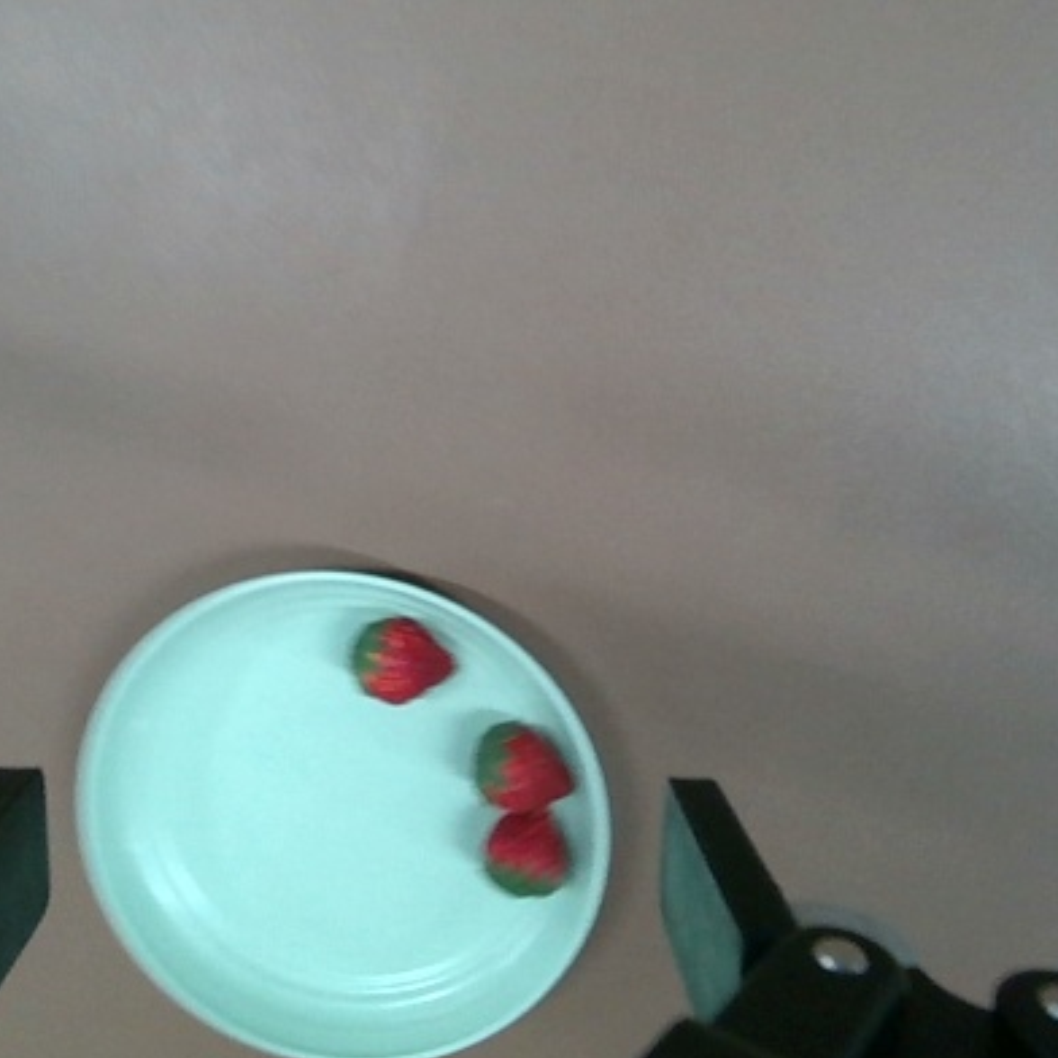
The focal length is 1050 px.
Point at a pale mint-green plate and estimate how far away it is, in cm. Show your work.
Location: (284, 827)
Endpoints: (79, 819), (608, 819)
Apparent span = 608 - 79 = 529 px
Physical span ≈ 19.9 cm
Distance = focal length · physical span / apparent span = 1050 · 19.9 / 529 = 39.5 cm
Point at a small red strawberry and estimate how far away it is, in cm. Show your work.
Location: (524, 848)
Endpoints: (487, 852), (568, 852)
Apparent span = 568 - 487 = 81 px
Physical span ≈ 2.9 cm
Distance = focal length · physical span / apparent span = 1050 · 2.9 / 81 = 37.6 cm
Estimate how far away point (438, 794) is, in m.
0.403
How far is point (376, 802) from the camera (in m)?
0.408
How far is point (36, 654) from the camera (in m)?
0.421
